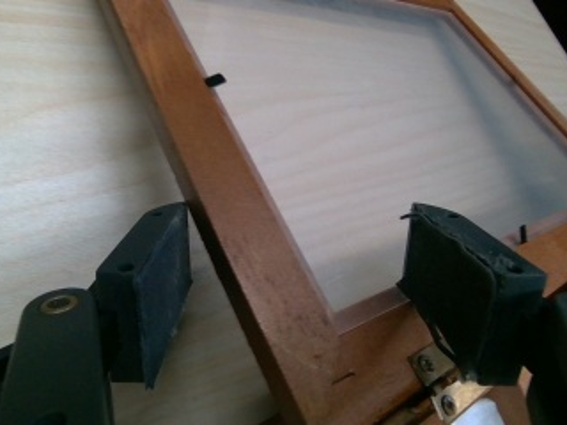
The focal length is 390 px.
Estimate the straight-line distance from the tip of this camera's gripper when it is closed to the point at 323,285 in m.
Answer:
0.04

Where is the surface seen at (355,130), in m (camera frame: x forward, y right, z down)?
(0.194, 0.036, -0.041)

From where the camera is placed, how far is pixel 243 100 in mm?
162

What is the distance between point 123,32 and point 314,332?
0.10m

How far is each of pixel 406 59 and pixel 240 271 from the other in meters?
0.22

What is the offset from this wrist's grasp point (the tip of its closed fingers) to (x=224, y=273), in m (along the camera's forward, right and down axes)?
(-0.027, -0.018, 0.006)

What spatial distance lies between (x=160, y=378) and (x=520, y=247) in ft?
0.40

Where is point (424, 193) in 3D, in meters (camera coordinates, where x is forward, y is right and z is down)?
(0.204, 0.073, -0.010)

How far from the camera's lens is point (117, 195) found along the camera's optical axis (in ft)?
0.39

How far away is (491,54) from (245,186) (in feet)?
0.79

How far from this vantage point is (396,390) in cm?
8.4

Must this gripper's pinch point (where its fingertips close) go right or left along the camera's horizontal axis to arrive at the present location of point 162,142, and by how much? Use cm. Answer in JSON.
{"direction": "left", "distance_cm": 3.7}

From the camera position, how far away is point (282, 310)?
3.27 inches

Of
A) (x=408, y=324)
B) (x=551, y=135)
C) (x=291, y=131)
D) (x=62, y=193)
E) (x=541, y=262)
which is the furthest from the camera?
(x=551, y=135)

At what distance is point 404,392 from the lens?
0.279 feet

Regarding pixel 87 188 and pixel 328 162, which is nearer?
pixel 87 188

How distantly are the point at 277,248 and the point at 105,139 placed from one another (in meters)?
0.07

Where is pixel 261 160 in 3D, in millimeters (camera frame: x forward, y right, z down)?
(154, -9, -21)

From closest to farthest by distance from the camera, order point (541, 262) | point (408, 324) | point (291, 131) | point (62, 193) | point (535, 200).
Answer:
point (408, 324) < point (62, 193) < point (541, 262) < point (291, 131) < point (535, 200)

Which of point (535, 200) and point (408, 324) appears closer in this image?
point (408, 324)

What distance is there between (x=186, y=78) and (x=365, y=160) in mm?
105

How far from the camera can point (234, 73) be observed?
0.541 ft

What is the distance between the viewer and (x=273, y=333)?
79 millimetres

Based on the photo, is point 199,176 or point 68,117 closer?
point 199,176

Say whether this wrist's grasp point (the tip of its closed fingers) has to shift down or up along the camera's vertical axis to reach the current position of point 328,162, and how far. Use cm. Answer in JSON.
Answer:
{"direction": "up", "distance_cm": 3.0}

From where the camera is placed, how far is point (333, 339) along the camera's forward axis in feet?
0.28

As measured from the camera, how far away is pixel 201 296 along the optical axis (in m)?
0.12
